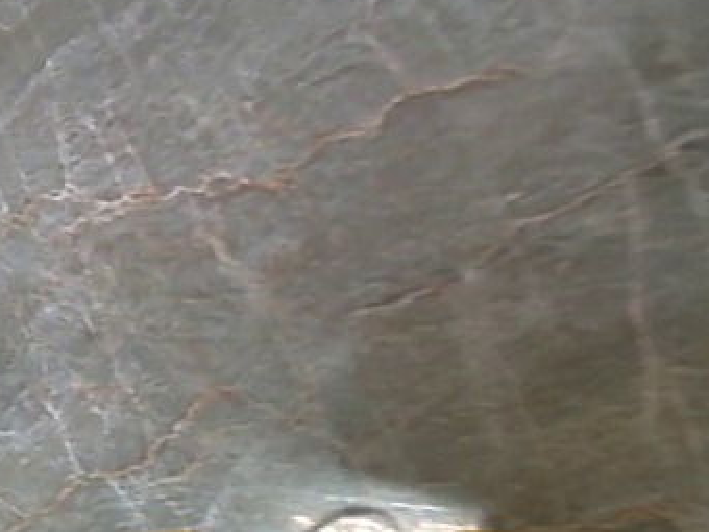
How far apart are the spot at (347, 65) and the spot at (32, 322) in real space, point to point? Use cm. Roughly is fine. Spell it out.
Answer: Six centimetres
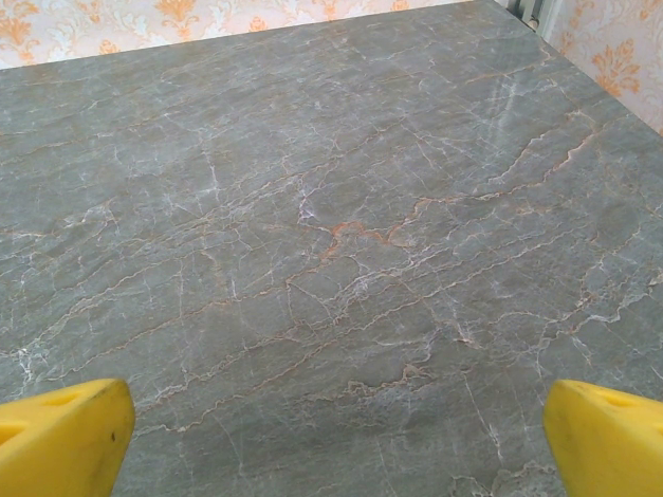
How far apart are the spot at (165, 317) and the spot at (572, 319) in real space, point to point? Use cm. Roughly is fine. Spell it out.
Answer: Eighteen centimetres
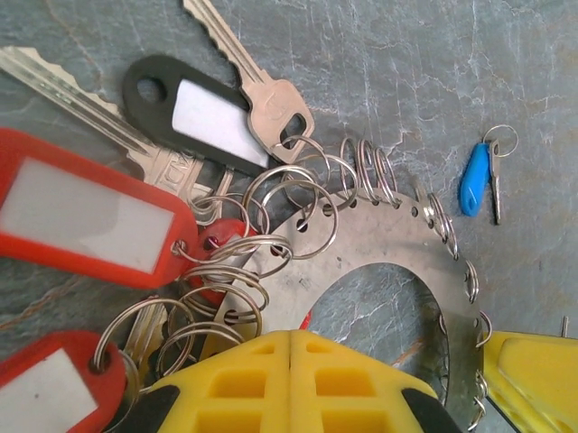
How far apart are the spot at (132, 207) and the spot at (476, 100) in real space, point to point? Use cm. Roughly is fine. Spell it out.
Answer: Twenty centimetres
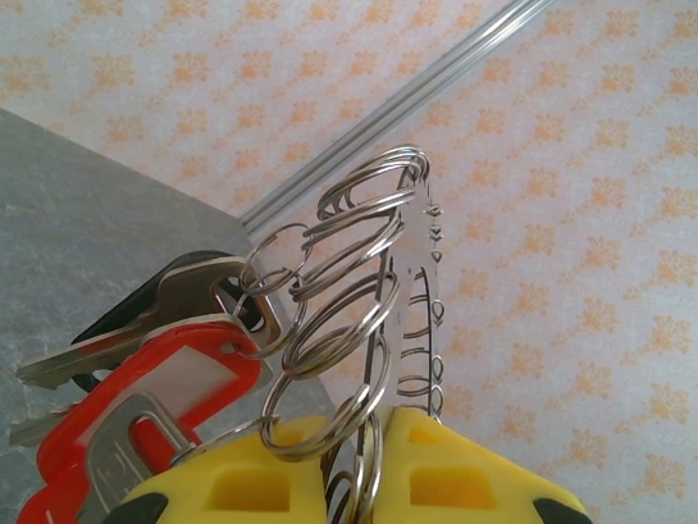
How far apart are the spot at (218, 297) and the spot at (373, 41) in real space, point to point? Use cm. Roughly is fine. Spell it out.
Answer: Seventy-six centimetres
